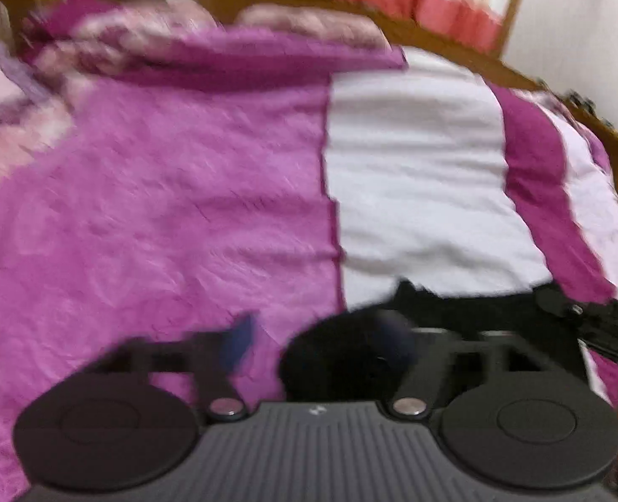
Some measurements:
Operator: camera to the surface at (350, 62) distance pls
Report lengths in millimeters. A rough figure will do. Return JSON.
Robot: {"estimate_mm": 464}
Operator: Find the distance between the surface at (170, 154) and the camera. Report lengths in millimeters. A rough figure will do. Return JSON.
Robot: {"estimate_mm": 326}
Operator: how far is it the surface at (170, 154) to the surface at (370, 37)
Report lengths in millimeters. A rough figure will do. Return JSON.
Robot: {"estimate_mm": 423}
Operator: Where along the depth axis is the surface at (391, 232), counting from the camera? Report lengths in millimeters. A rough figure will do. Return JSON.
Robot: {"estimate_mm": 290}
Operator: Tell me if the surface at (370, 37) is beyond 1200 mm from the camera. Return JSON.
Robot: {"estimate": false}
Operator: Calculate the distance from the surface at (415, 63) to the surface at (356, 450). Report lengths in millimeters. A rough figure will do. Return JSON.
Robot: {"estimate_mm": 615}
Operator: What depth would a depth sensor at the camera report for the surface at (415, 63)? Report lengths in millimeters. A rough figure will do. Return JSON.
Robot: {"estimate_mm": 487}
